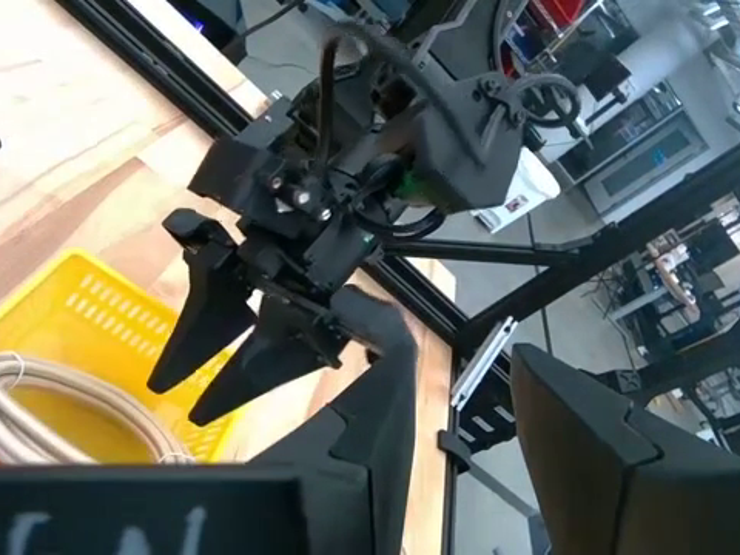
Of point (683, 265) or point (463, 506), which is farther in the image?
point (683, 265)

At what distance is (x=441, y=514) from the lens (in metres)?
0.543

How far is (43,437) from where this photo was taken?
246 millimetres

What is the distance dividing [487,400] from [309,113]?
0.507m

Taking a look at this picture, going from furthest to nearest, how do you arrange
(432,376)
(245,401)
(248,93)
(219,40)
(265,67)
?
(265,67) → (219,40) → (248,93) → (432,376) → (245,401)

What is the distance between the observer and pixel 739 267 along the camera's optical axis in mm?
4067

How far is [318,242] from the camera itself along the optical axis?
0.902ft

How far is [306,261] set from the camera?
27.3 cm

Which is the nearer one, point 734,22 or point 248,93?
point 248,93

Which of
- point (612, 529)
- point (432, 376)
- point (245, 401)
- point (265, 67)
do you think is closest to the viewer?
point (612, 529)

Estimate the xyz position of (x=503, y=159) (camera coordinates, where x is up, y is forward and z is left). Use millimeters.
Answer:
(63, 262, -72)

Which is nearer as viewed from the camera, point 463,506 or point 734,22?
point 463,506

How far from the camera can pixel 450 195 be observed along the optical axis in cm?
25.2

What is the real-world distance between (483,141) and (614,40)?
5.437m

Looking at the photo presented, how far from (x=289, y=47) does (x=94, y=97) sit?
291.9cm

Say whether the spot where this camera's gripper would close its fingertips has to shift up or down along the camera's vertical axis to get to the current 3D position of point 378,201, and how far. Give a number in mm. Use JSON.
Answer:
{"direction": "up", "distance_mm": 65}

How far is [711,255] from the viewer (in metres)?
4.186

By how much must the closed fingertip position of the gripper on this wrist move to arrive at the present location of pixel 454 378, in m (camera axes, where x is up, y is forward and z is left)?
(-0.126, 0.605, -0.101)

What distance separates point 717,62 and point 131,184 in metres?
5.566

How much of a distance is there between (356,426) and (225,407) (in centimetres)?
22.0

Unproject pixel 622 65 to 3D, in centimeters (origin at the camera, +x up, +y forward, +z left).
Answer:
(154.4, 345.0, -183.1)

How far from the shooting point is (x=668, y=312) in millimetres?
4387

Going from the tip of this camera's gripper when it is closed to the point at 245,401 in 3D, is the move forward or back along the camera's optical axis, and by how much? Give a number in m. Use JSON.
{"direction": "forward", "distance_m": 0.167}

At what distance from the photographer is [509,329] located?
0.703 meters

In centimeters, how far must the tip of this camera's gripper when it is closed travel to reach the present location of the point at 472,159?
16.7

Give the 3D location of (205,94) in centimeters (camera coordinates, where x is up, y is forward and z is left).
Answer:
(22.8, 64.6, 20.2)

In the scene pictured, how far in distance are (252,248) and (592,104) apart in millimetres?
3988
